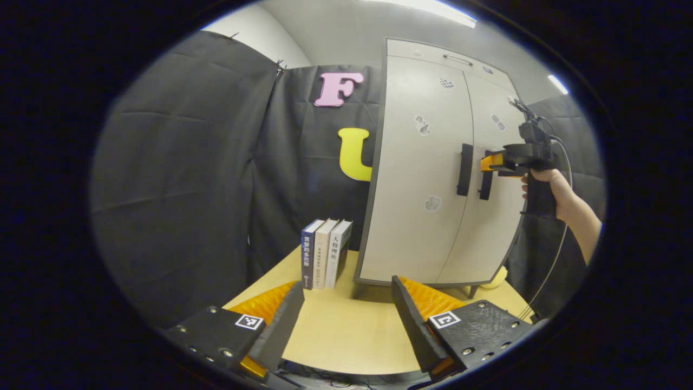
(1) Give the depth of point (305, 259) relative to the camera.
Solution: 55.3 centimeters
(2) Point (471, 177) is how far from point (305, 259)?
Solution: 59.9 centimeters
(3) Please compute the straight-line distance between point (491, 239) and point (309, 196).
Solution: 92.2 centimeters
